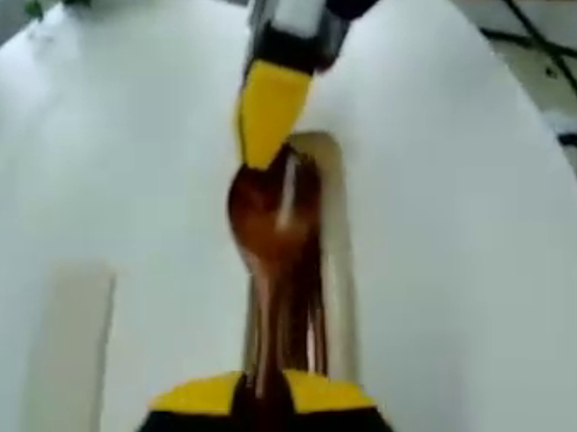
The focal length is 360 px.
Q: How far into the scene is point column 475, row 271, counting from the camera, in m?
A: 0.185 metres
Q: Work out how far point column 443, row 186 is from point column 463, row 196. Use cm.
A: 1.6 centimetres
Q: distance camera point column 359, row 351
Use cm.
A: 16.5 centimetres
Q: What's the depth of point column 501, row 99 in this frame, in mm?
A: 286 millimetres
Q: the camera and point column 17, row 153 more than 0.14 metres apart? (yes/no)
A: yes
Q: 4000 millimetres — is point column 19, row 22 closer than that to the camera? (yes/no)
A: yes
